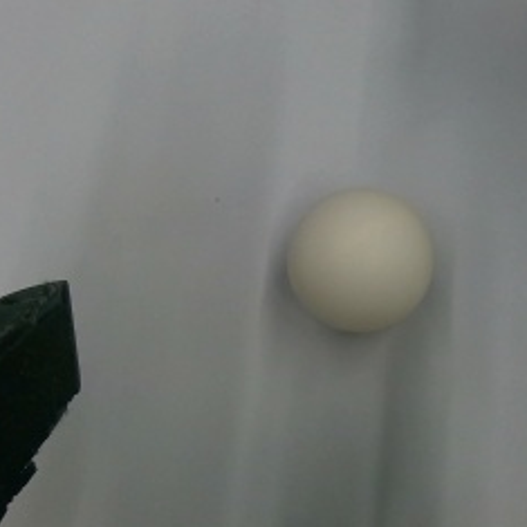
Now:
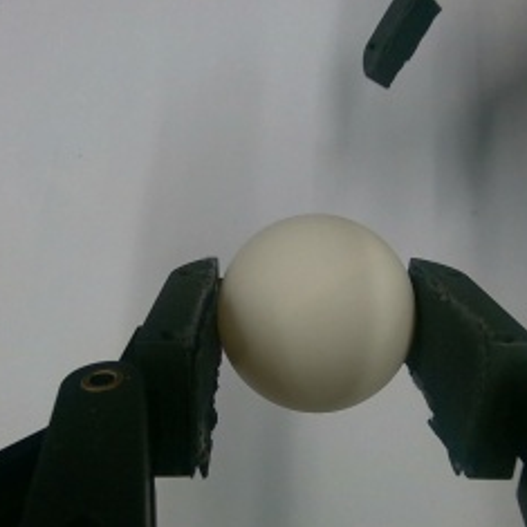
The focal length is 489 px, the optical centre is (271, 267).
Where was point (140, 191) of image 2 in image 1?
[65, 134]
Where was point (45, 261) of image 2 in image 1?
out of view
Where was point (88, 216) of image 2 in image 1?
out of view
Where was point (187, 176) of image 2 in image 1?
[144, 115]
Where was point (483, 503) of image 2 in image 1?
out of view
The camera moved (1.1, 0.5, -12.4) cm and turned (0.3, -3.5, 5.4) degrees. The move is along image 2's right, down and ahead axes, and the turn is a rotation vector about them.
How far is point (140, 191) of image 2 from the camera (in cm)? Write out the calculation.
Same point in image 1: (65, 134)
Lens distortion: small
With the camera's turn undone = (65, 134) rotated by (-0.3, 3.5, -5.4) degrees = (88, 158)
Disparity in x = 88 − 140 = -52 px
Pixels from centre = 88 − 271 = -183 px
Depth = (focal length × move right − pixels from centre × move ahead) ÷ disparity = (489 × 1.1 − (-183) × (-12.4)) ÷ (-52) = (537.9 − 2269.2) ÷ (-52) = -1731.3 ÷ (-52) = 33.3 cm
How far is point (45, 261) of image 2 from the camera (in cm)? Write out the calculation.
Same point in image 1: out of view, so can't triangulate
Estimated depth ≈ 33.8 cm
